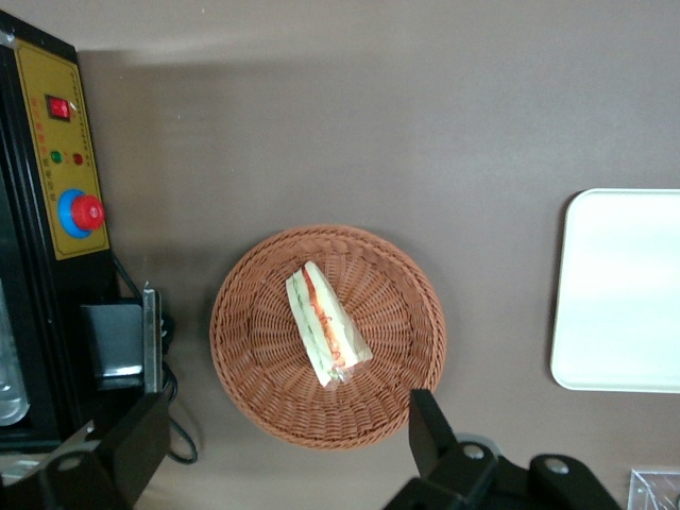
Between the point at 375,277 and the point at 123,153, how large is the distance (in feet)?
1.20

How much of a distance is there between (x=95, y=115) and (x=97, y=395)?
356 millimetres

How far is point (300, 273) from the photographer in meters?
0.52

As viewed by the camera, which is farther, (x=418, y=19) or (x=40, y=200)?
(x=418, y=19)

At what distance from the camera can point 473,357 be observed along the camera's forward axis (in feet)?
1.83

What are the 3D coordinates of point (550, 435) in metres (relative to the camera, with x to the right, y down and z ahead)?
(0.290, 0.243, 0.571)

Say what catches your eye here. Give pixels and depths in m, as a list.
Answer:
- sandwich (323, 324): 0.465 m
- basket (398, 277): 0.513 m

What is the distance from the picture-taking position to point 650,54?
47.7 cm

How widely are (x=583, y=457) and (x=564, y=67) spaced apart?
0.52 metres

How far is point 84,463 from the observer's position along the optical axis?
9.8cm

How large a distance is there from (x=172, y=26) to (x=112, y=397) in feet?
1.56

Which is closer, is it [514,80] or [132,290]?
[514,80]

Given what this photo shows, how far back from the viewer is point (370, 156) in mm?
516

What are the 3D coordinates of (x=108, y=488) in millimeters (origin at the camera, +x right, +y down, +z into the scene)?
(-48, 46, 83)

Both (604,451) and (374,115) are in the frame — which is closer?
(374,115)

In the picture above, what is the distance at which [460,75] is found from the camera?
49.3 centimetres

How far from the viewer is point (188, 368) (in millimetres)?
586

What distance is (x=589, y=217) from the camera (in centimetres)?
51.2
